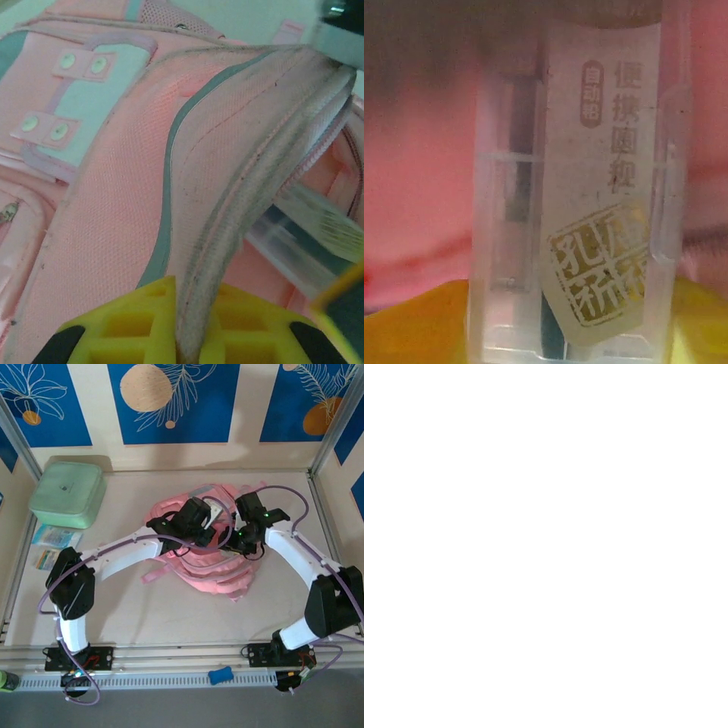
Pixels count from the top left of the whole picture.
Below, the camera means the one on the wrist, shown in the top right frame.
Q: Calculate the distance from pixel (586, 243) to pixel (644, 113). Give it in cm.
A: It's about 3.1 centimetres.
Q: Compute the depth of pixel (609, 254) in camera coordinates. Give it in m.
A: 0.081 metres or so.
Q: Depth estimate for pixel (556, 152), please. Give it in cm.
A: That's 8.2 centimetres.
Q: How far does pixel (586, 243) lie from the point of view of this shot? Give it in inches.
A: 3.2 inches, roughly.
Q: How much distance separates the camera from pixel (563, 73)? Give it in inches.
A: Its depth is about 3.2 inches.
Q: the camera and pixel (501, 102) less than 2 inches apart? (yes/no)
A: no
